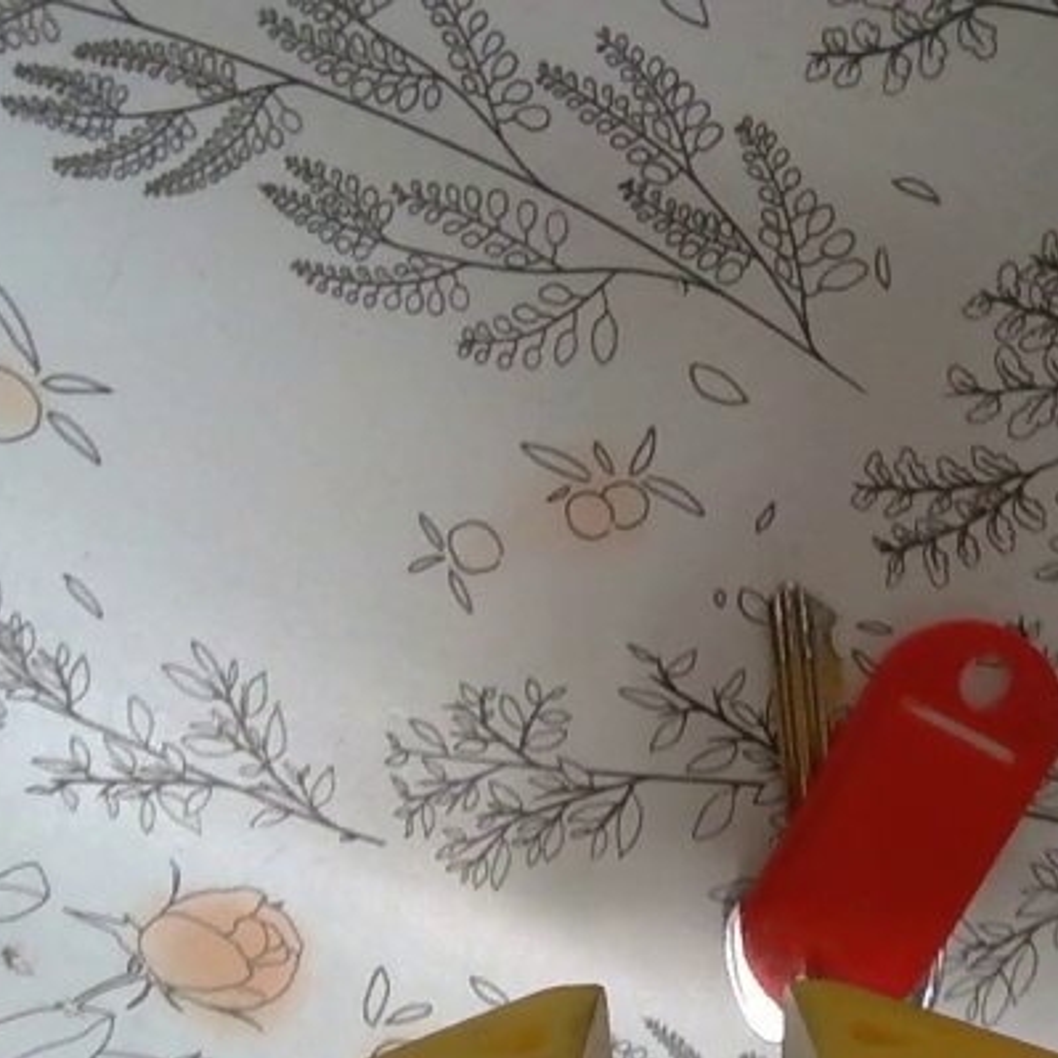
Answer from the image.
Width-wise, the peach rose @ (221, 947) comes in at 0.02 m.
The 3D distance between the peach rose @ (221, 947) and the red-headed key @ (947, 743) comes to 0.09 m.
From the look of it, the red-headed key is 0.11 m from the camera.
From the look of it, the peach rose @ (221, 947) is 0.12 m from the camera.
